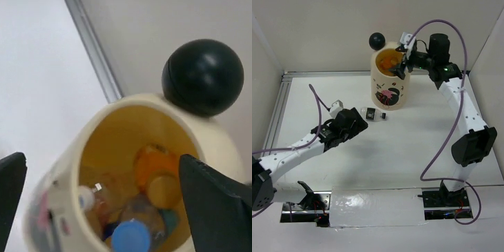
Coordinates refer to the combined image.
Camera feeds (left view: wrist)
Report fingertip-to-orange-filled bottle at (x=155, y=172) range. 17.7 centimeters
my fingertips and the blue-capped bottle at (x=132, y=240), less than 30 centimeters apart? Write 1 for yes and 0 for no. 1
